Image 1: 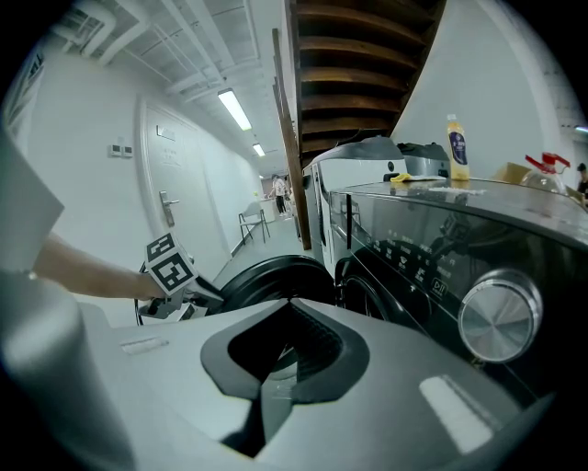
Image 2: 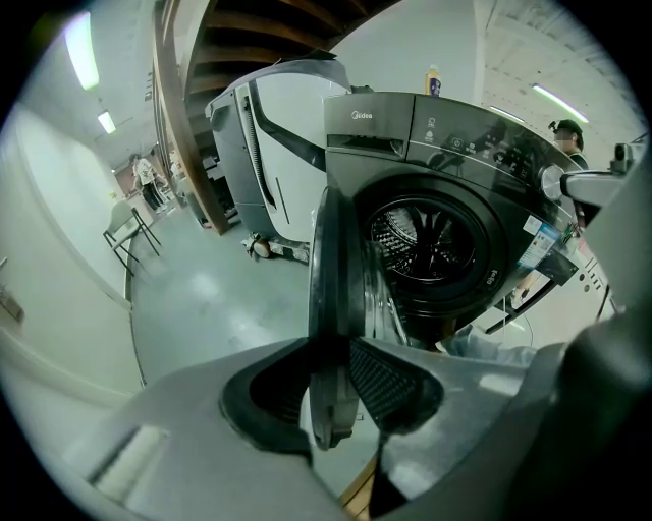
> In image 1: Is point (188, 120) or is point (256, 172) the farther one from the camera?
point (256, 172)
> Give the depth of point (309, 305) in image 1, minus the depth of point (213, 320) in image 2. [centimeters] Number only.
-67
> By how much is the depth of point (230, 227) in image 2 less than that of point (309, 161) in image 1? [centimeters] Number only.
25
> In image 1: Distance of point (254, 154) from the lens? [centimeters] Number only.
399
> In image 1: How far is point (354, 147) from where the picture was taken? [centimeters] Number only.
58
